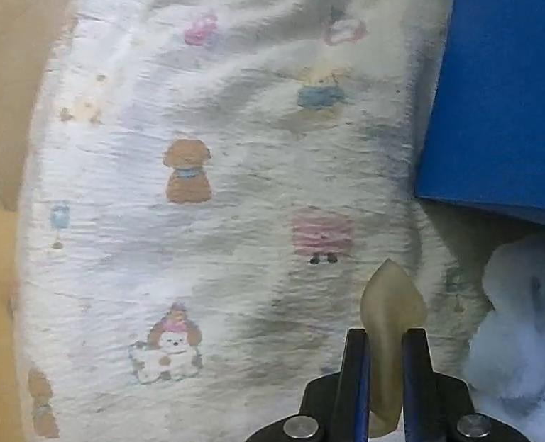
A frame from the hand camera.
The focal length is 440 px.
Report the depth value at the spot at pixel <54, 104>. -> roughly 8.2 inches
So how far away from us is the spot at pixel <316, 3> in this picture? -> roughly 8.4 inches
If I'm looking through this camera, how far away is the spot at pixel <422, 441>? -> roughly 2.8 inches
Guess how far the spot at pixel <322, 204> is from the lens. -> roughly 7.7 inches
